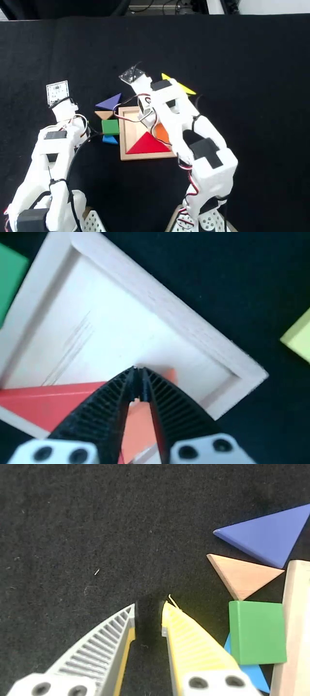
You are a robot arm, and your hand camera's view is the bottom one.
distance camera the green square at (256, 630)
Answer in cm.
12.9
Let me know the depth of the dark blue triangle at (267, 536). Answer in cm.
13.7
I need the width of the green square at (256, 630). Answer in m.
0.033
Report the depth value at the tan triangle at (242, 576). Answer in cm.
13.3
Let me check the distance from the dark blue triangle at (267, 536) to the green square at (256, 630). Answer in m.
0.058
